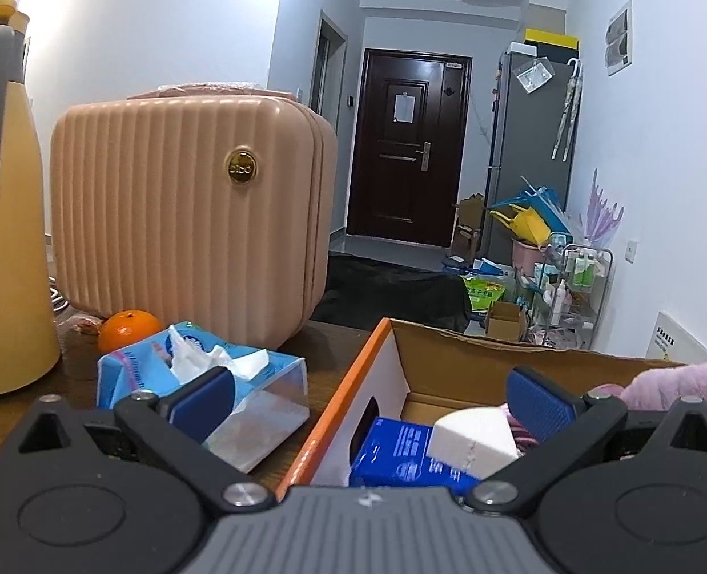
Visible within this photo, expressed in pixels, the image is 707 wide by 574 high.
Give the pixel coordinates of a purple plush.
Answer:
(700, 392)

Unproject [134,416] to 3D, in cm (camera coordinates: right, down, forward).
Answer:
(-4.9, 2.9, 8.3)

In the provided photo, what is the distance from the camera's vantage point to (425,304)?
3.700ft

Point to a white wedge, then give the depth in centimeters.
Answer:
(469,438), 18.0 centimeters

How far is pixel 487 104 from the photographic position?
3948 mm

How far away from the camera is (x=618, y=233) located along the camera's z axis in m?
1.620

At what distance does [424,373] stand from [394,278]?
32.59 inches

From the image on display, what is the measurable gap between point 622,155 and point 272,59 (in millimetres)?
2048

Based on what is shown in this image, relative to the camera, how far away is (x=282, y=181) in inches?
12.66

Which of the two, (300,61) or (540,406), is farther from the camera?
(300,61)

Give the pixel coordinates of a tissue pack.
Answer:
[237, 387]

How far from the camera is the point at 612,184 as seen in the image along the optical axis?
1.733 metres

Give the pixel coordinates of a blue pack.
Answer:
(403, 458)

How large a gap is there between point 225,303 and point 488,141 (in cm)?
427.0

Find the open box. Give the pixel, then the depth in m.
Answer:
(374, 370), 0.275 m

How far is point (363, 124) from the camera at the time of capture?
434.2 centimetres

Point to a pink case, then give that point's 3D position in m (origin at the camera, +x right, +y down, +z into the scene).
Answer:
[186,215], at (-0.142, -0.059, 0.341)

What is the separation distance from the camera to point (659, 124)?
1220 millimetres

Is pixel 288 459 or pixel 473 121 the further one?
pixel 473 121

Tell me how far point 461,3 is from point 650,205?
3.385m

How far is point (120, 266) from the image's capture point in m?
0.371

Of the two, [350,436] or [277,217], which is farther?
[277,217]

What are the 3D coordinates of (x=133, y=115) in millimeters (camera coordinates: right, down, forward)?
(-199, -151, 325)
